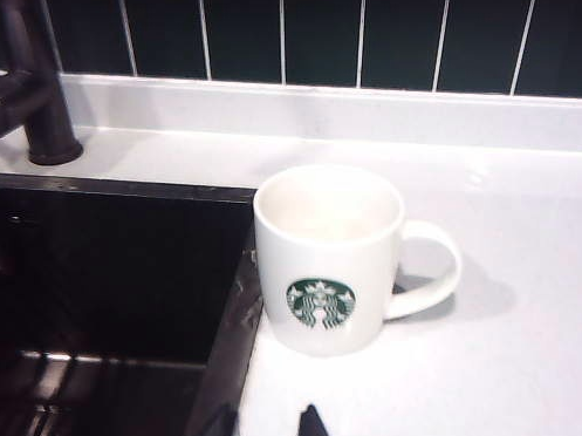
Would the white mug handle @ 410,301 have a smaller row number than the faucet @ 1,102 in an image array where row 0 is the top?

No.

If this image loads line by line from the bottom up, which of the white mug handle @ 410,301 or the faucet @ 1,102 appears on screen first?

The white mug handle.

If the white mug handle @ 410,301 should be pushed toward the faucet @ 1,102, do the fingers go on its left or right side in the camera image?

Right.

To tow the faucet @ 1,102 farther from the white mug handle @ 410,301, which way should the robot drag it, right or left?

Left.

